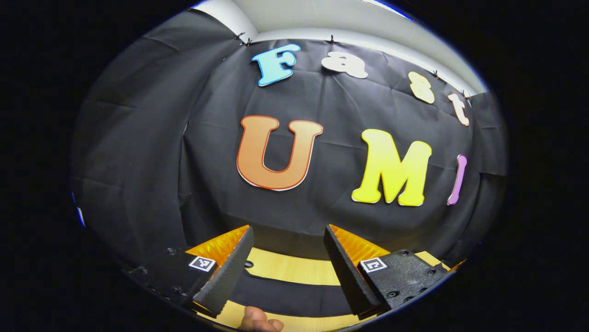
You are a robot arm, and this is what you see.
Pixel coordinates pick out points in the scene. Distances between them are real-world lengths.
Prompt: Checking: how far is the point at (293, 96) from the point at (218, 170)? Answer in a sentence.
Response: The distance from the point at (293, 96) to the point at (218, 170) is 530 mm.

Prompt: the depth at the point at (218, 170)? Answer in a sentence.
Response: The camera sees the point at (218, 170) at a depth of 621 mm.

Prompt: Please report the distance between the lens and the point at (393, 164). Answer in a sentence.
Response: The picture puts the point at (393, 164) at a depth of 525 mm.

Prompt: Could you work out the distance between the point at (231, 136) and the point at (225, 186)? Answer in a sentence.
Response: The distance separating the point at (231, 136) and the point at (225, 186) is roughly 266 mm.

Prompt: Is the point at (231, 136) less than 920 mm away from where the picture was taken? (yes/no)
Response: yes

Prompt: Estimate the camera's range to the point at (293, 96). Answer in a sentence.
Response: The camera is separated from the point at (293, 96) by 623 mm.

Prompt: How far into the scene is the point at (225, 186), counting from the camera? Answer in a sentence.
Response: The range from the camera to the point at (225, 186) is 618 mm.

